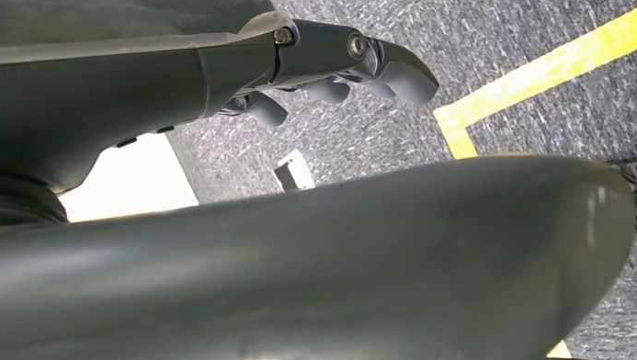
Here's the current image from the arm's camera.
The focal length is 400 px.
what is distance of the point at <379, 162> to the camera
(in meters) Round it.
about 0.81 m

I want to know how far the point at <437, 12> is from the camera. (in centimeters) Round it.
about 62 cm

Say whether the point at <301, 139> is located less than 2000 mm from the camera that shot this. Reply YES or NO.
YES

